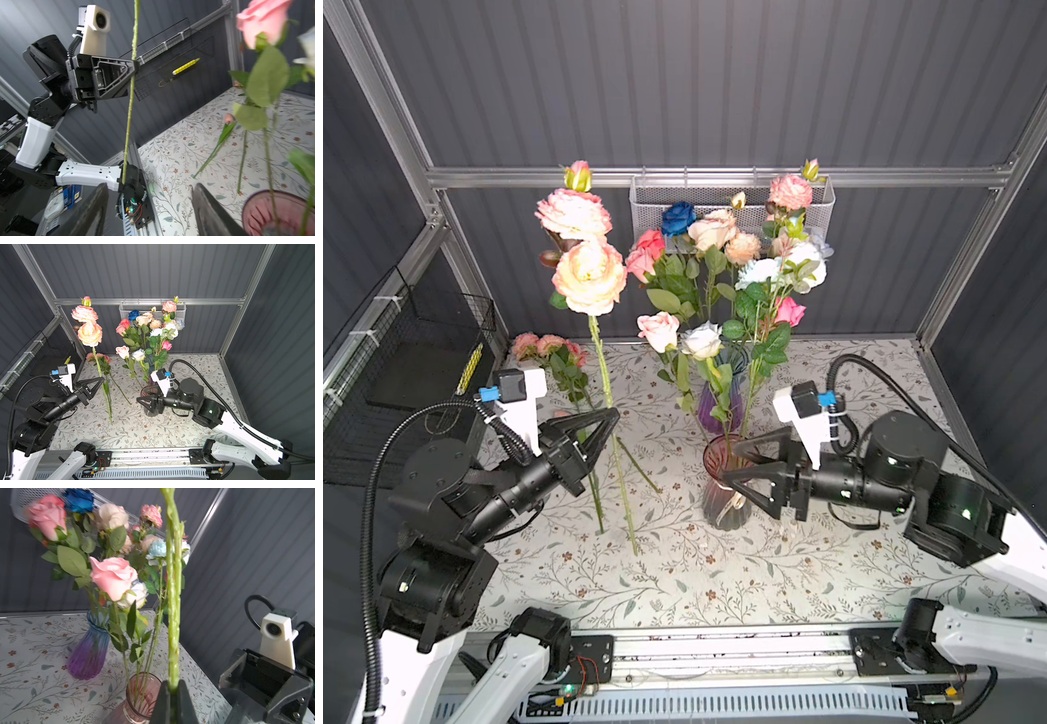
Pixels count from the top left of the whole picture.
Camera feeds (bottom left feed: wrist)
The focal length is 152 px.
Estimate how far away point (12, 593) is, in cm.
52.4
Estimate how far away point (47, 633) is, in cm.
54.5
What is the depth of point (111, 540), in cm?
36.1
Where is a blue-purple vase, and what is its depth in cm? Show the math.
Location: (89, 652)
Edges: (78, 643), (106, 653)
Size in the image = √((106 - 78)² + (653 - 643)²) = 30 px
Real size ≈ 8.6 cm
Distance from the camera = focal length × real size / size in the image = 152 × 8.6 / 30 = 43.6 cm
